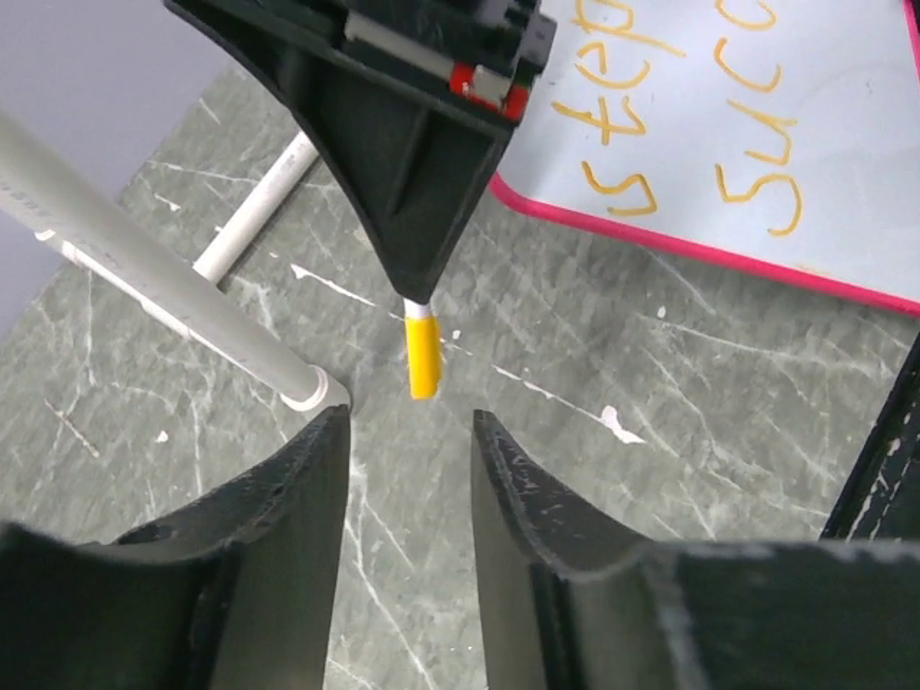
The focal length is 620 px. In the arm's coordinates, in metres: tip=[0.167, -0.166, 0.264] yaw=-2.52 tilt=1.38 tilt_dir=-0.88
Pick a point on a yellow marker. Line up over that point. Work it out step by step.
Yellow marker: pixel (423, 337)
Going straight down, the gripper lands at: (566, 572)
Offset right in the picture ≈ -0.024 m
Offset up in the picture ≈ 0.064 m
Picture right, in the arm's axes = (cos(yaw), sin(yaw)) = (cos(-2.52), sin(-2.52)) = (-0.813, -0.582)
Picture up, in the arm's axes = (-sin(yaw), cos(yaw)) = (0.582, -0.813)
Move = offset right × picture right + offset up × picture up = -0.024 × (-0.813, -0.582) + 0.064 × (0.582, -0.813) = (0.057, -0.038) m
Goal = tip + move = (0.167, -0.166) + (0.057, -0.038) = (0.224, -0.204) m
Distance to move = √(0.057² + (-0.038)²) = 0.069 m
Lined up to begin with (within 0.02 m)? 0.069 ≥ 0.02, so no
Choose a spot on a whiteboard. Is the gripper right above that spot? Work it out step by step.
Whiteboard: pixel (728, 143)
Going straight down, the gripper lands at: (566, 572)
Offset right in the picture ≈ 0.118 m
Offset up in the picture ≈ 0.194 m
Picture right, in the arm's axes = (cos(yaw), sin(yaw)) = (cos(-2.52), sin(-2.52)) = (-0.813, -0.582)
Picture up, in the arm's axes = (-sin(yaw), cos(yaw)) = (0.582, -0.813)
Move = offset right × picture right + offset up × picture up = 0.118 × (-0.813, -0.582) + 0.194 × (0.582, -0.813) = (0.017, -0.226) m
Goal = tip + move = (0.167, -0.166) + (0.017, -0.226) = (0.184, -0.392) m
Distance to move = √(0.017² + (-0.226)²) = 0.227 m
Lined up (within 0.02 m)? 0.227 ≥ 0.02, so no
